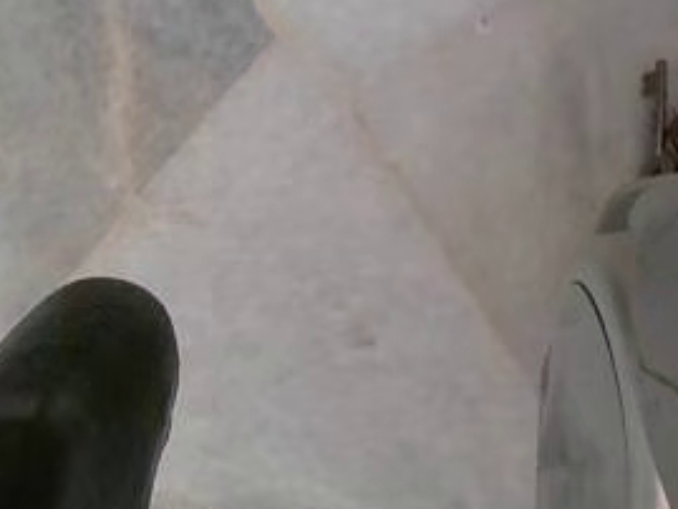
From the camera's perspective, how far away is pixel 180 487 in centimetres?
51.2

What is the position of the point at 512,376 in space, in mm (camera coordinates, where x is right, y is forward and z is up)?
(85, 503, -62)

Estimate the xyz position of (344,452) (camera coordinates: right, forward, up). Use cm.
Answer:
(0.2, 50.7, -10.0)

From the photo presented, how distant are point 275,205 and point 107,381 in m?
0.44

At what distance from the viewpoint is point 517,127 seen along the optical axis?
51.5 cm

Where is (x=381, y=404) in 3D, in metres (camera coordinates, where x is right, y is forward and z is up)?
(0.021, 0.508, -0.076)

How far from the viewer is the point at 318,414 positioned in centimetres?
51.0

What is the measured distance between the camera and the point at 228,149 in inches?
20.75

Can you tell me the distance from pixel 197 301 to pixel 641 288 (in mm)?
354

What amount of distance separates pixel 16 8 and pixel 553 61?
0.28 m

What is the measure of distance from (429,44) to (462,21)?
20 millimetres

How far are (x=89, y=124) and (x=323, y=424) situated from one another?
195 mm

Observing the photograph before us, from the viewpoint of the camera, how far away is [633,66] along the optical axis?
1.684 ft

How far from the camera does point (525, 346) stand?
1.651 feet

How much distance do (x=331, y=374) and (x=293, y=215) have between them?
82 millimetres

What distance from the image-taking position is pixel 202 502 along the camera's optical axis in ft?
1.67

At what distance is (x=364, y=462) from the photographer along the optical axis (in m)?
0.51

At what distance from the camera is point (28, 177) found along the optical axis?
53.4cm
